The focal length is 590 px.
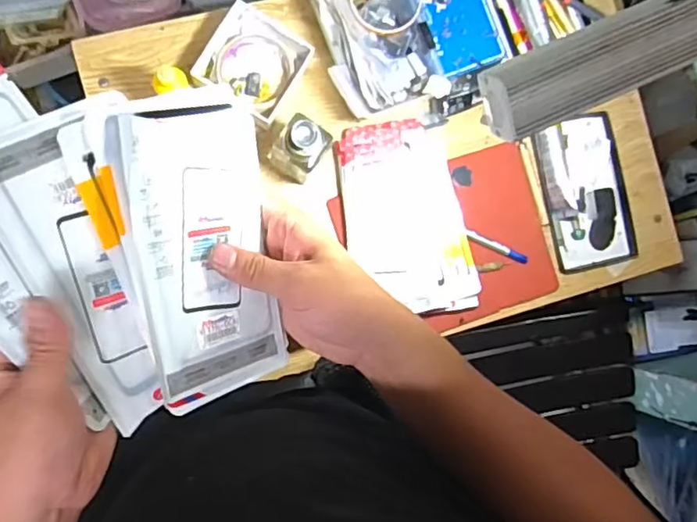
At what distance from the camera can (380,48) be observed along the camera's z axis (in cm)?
67.3

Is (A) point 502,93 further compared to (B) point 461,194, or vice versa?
(B) point 461,194

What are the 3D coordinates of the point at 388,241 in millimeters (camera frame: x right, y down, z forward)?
(48, -23, 701)

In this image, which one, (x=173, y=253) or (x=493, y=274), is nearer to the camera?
(x=173, y=253)

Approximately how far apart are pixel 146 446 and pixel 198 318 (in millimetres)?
142

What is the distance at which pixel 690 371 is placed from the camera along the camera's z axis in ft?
3.264

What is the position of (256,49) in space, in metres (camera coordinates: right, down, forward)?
(-0.106, -0.244, 0.683)

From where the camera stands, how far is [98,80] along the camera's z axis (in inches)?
26.55

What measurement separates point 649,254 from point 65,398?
69.3cm

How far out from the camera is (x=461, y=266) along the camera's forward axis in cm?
69.8

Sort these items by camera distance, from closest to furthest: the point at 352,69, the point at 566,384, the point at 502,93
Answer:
the point at 502,93
the point at 352,69
the point at 566,384

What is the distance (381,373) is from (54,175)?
23.4 cm

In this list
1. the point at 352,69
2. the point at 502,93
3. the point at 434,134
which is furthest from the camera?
the point at 434,134

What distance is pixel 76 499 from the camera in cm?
34.3

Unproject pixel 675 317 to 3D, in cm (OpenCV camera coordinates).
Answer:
(58.6, 10.2, 105.9)

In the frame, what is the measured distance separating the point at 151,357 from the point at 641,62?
0.323 m

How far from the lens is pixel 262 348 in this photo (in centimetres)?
42.1

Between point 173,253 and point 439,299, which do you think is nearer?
point 173,253

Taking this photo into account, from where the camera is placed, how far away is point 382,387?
0.411 metres

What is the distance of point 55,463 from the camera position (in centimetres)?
32.2

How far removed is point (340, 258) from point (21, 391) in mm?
197

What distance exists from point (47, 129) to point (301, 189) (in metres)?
0.397

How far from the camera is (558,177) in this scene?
0.716 m
